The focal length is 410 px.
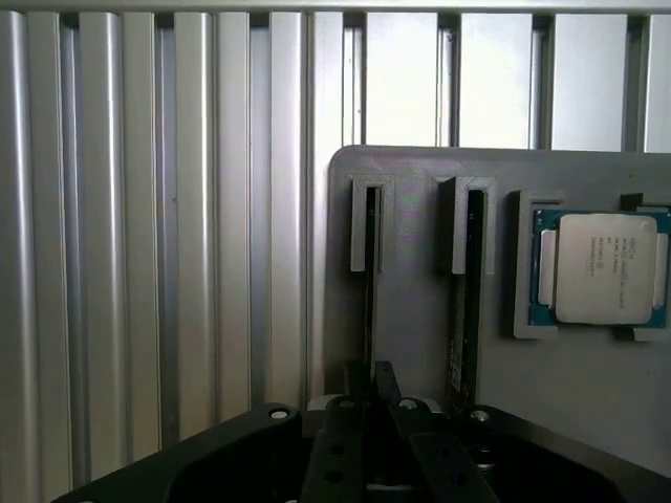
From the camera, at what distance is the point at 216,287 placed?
17.9cm

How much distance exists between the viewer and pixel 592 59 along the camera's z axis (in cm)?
17.2

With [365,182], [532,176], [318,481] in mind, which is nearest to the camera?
[318,481]

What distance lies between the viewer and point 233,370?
0.588 ft

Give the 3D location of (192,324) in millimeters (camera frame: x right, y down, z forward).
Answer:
(-62, 29, 179)

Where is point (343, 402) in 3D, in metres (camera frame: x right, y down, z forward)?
(0.002, 0.040, 0.113)

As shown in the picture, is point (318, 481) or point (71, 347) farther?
point (71, 347)

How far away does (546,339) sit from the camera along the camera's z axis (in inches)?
6.68

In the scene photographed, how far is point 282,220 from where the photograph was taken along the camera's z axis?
0.578ft

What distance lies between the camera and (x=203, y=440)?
89 mm

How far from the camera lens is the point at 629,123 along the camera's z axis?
0.18m

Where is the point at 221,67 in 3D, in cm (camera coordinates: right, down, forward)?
(-4.8, -8.0, 17.4)

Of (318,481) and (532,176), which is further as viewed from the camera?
(532,176)

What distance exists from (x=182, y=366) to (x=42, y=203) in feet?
0.31

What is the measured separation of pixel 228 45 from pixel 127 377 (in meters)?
0.15

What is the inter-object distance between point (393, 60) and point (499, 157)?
2.37 inches

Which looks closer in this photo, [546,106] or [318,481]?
[318,481]

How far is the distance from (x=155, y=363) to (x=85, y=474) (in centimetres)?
6.1

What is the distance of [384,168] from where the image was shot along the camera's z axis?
16.8cm

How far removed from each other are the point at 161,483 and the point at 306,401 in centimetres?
10.8

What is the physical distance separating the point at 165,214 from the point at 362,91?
0.10 m

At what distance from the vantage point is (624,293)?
0.507 ft

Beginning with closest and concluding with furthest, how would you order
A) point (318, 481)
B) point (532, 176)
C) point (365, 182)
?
point (318, 481), point (365, 182), point (532, 176)
